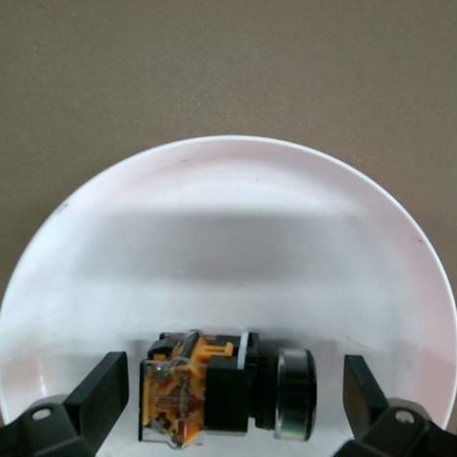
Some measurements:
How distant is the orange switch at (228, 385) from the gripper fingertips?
approx. 27 mm
